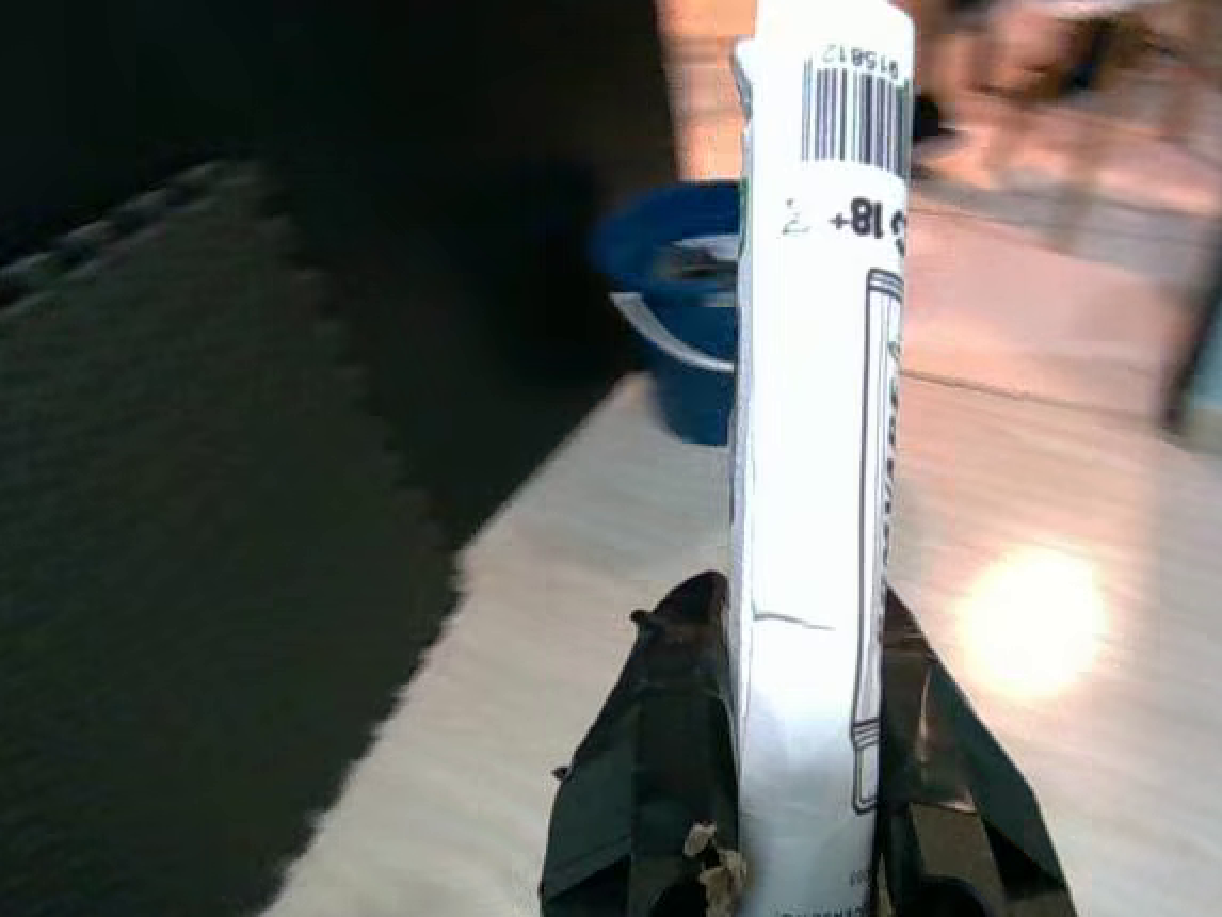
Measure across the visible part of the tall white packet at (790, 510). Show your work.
Actual size ≈ 1.2 cm
Endpoints: (734, 510), (886, 512)
Size in pixels = √((886 − 734)² + (512 − 510)²) = 152 px
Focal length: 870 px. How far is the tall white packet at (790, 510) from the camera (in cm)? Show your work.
Depth = focal length × actual size / size in pixels = 870 × 1.2 / 152 = 6.9 cm
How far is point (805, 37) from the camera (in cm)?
7.0
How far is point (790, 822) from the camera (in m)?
0.067
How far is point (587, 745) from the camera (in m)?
0.077
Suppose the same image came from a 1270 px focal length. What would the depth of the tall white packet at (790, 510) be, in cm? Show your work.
Depth = focal length × actual size / size in pixels = 1270 × 1.2 / 152 = 10.0 cm
